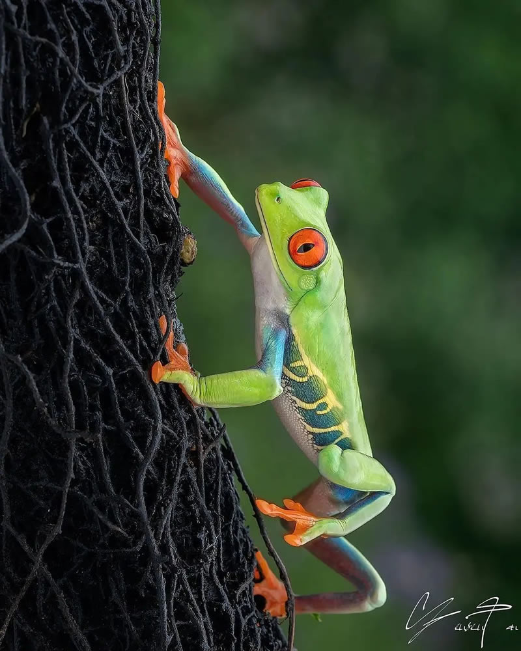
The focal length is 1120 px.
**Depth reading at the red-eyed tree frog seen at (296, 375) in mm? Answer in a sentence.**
The camera is 199 mm from the red-eyed tree frog seen at (296, 375).

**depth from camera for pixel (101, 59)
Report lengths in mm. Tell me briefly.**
159 mm, roughly.

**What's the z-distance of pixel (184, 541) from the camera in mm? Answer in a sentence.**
It's roughly 176 mm from the lens.

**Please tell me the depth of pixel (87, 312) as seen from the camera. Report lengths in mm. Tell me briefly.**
162 mm or so.

